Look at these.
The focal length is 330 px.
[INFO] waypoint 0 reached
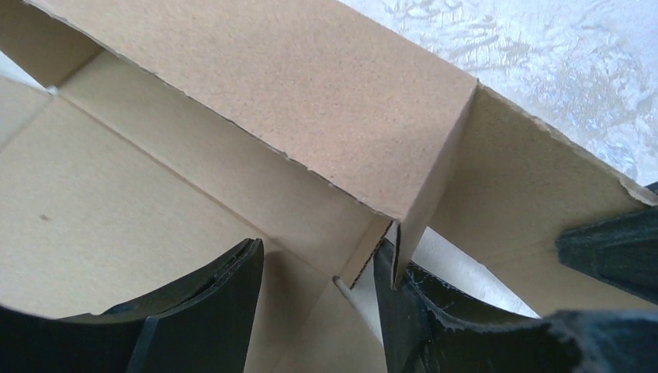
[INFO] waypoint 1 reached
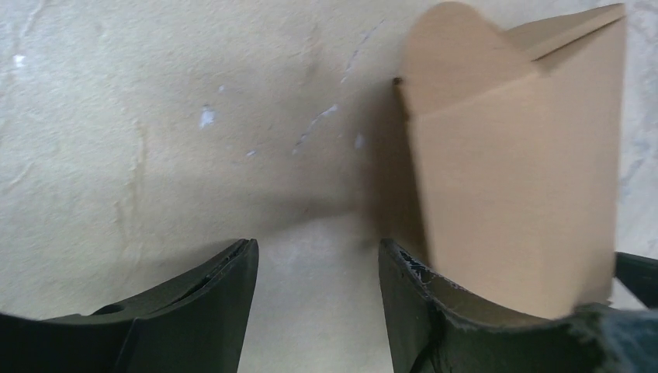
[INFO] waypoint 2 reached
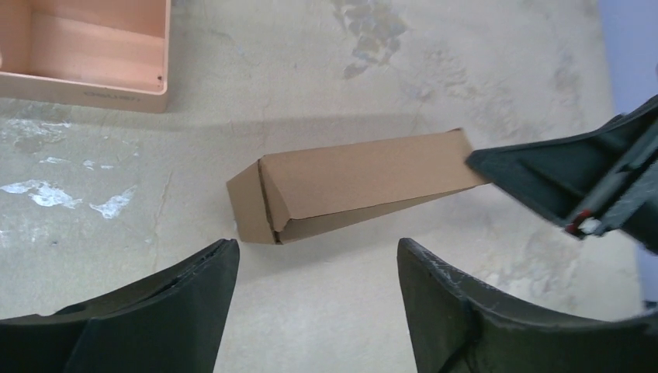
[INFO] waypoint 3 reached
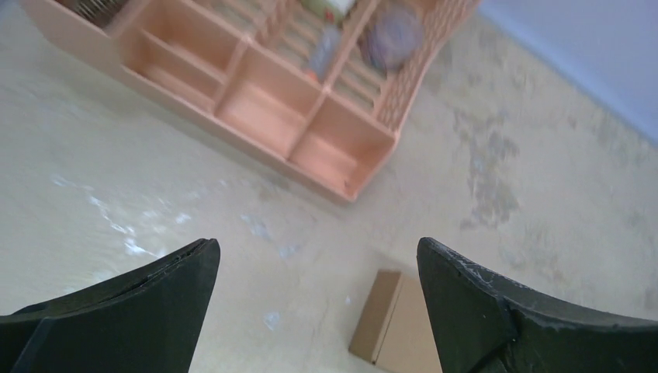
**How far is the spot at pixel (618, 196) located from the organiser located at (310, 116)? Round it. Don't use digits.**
fifty-eight centimetres

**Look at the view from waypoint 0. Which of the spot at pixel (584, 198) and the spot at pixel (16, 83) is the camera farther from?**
the spot at pixel (16, 83)

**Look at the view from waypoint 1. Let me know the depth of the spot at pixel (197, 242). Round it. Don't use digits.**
fourteen centimetres

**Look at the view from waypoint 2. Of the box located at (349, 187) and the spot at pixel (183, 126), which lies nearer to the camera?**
the box located at (349, 187)

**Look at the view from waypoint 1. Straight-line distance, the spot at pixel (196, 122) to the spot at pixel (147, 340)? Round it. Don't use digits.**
nine centimetres

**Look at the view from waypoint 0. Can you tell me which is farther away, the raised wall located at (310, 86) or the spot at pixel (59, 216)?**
the spot at pixel (59, 216)

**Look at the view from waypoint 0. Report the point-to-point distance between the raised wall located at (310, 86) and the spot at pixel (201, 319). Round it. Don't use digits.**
six centimetres

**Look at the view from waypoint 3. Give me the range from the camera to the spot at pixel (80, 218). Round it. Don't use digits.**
twenty-nine centimetres

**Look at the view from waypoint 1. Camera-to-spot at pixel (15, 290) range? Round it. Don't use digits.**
twelve centimetres

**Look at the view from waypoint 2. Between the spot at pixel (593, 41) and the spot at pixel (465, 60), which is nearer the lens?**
the spot at pixel (465, 60)

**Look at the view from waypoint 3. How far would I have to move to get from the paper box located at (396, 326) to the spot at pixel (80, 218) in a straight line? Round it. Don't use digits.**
thirty centimetres

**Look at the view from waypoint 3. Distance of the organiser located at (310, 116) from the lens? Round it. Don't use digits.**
thirty-one centimetres

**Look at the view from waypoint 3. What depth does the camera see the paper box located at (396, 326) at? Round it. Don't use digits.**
thirty-two centimetres

